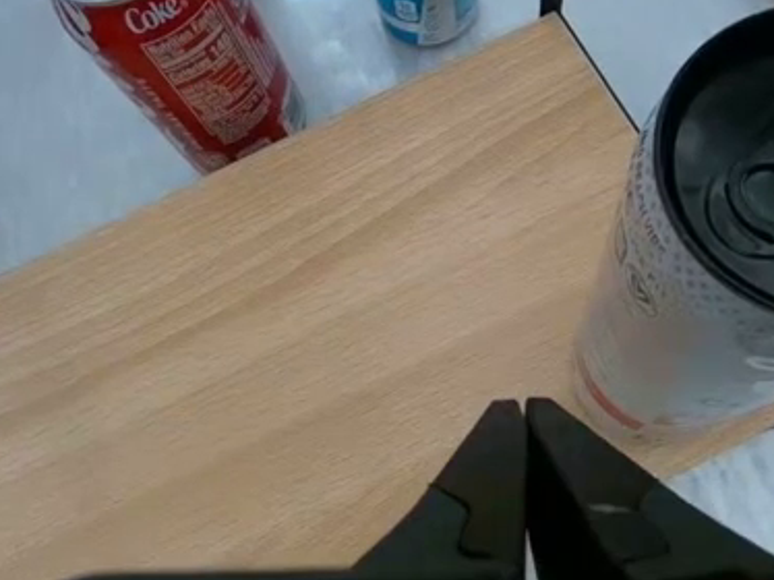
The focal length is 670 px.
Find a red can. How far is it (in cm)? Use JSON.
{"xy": [156, 11], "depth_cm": 22.3}
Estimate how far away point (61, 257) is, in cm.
28.2
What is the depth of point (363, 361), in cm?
26.1
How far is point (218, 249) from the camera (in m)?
0.278
